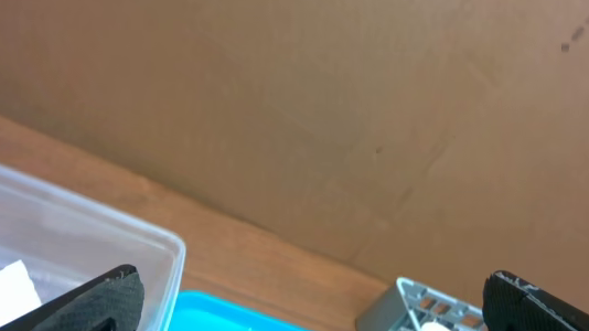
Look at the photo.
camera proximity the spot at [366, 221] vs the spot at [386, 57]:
The spot at [386, 57]
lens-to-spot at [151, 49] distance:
52 centimetres
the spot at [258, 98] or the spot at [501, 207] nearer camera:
The spot at [258, 98]
